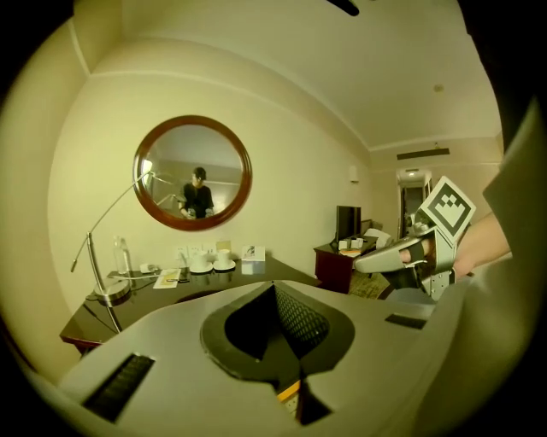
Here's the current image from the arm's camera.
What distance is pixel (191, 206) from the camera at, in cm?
74.7 cm
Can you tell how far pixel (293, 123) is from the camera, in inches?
47.6 in
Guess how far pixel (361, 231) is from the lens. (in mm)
2220 mm
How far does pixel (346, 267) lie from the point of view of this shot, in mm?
1095 mm
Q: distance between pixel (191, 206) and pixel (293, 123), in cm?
130.0 cm
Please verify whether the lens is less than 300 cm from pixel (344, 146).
Yes
